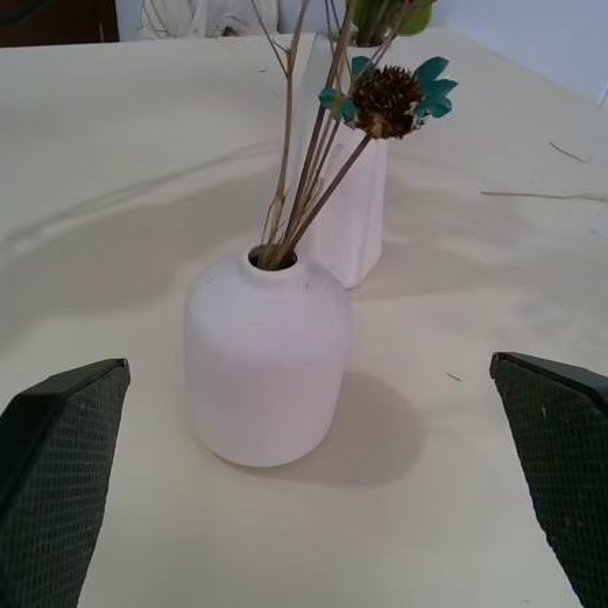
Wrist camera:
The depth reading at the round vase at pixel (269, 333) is 19.9 centimetres.
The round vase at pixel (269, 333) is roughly 6.8 centimetres across.
